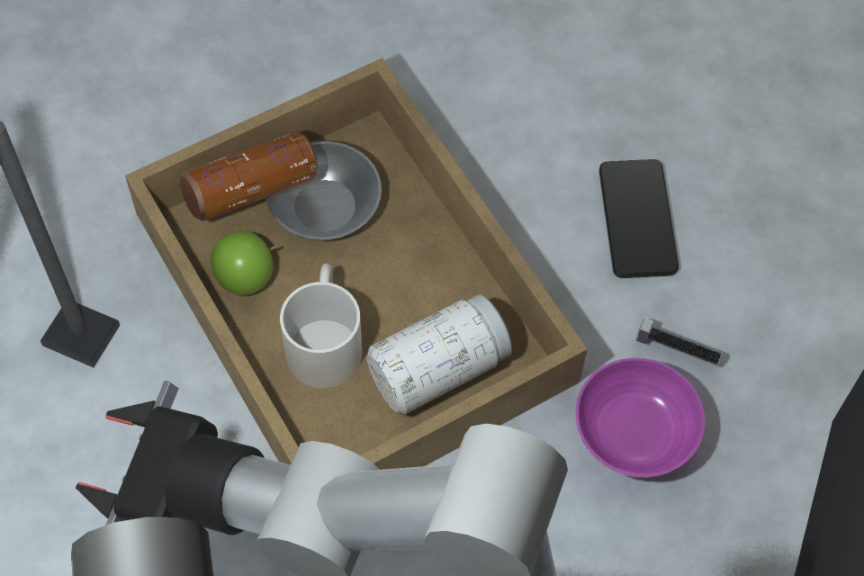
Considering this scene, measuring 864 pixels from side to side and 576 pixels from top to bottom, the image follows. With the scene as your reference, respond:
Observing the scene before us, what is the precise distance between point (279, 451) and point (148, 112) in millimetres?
452

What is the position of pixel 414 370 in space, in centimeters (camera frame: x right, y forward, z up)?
(-1.7, 144.9, -7.8)

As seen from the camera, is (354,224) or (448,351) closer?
(448,351)

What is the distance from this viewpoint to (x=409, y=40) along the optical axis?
5.673 ft

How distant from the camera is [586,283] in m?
1.581

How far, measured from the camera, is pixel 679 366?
1536 mm

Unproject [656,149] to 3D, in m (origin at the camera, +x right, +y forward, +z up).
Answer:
(0.245, 1.662, 0.151)

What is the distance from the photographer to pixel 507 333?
4.854 feet

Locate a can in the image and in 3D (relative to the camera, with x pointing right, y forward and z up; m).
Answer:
(248, 175), at (-0.184, 1.529, 0.112)

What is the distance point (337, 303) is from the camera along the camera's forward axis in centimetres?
151.0

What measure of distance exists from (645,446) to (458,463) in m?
0.540

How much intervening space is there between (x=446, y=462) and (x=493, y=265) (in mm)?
213

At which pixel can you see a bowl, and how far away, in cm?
[330,195], 162.0 cm

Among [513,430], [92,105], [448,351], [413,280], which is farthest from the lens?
[92,105]

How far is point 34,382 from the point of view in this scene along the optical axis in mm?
1518

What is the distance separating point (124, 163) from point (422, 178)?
322 mm

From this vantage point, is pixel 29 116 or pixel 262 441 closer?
pixel 262 441

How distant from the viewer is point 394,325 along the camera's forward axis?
1.551 meters

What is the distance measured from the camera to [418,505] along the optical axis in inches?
39.45
